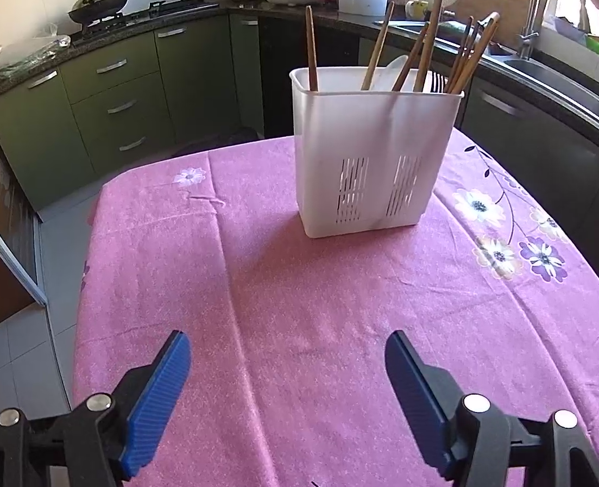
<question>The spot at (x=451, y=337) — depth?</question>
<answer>10.4 inches</answer>
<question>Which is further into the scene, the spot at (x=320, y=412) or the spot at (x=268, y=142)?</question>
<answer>the spot at (x=268, y=142)</answer>
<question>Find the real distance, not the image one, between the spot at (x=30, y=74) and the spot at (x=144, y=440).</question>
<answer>64.3 inches</answer>
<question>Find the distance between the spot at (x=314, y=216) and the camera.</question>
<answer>12.5 inches</answer>
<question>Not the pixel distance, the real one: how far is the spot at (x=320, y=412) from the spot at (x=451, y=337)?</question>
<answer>5.2 inches</answer>
